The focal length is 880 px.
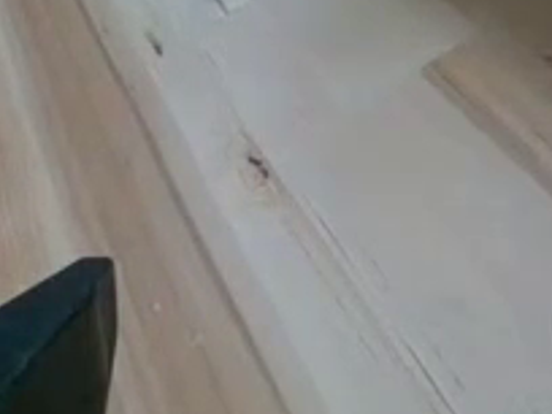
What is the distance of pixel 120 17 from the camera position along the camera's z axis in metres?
0.322

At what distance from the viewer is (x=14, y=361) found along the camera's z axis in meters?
0.077

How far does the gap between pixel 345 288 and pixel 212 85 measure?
0.094 metres

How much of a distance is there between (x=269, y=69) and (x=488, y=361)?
123 mm

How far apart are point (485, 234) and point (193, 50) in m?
0.130

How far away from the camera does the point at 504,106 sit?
0.753 ft

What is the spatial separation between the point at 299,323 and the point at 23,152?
0.426 feet

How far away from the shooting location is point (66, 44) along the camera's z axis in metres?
0.324

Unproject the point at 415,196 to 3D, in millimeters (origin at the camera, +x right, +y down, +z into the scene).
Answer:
(35, -3, 223)

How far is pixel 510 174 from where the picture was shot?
0.710 feet

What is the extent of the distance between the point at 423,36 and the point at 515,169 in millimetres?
59

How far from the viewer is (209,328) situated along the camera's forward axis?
8.72 inches

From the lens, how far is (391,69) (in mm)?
254

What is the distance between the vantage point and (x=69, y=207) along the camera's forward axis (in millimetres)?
268

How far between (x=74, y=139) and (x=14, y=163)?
0.073 ft

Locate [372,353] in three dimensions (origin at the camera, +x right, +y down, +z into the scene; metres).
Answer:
(0.021, 0.033, 0.201)

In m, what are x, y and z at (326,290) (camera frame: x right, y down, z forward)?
(0.012, 0.020, 0.216)

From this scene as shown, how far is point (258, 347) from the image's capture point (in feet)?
0.699
